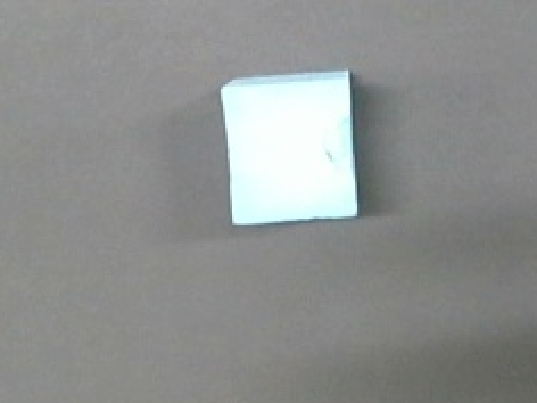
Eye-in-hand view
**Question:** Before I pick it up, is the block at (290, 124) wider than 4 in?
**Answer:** no

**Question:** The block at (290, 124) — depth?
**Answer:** 15.8 in

